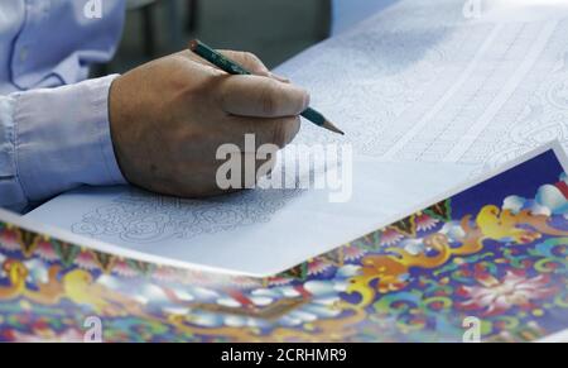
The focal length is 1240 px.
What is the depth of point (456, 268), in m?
0.643
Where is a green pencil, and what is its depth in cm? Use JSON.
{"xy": [244, 71], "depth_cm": 76.7}
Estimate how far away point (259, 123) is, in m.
0.754
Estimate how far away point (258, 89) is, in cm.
74.1
